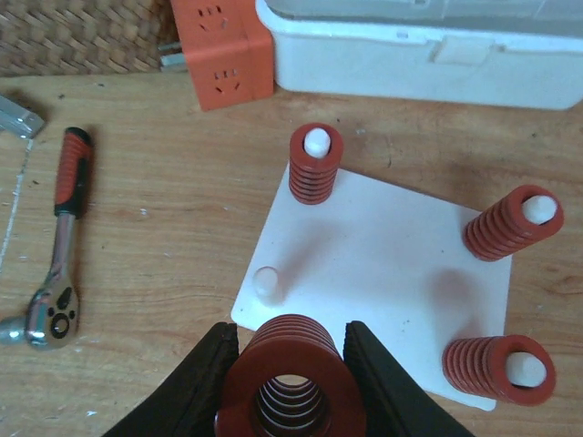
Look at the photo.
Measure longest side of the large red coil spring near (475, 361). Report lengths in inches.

2.2 inches

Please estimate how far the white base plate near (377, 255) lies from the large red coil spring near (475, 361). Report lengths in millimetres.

79 millimetres

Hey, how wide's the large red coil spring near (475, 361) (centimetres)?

3.0 centimetres

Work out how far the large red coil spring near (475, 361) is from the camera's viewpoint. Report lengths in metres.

0.174 metres

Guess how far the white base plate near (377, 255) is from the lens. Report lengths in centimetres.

22.7 centimetres

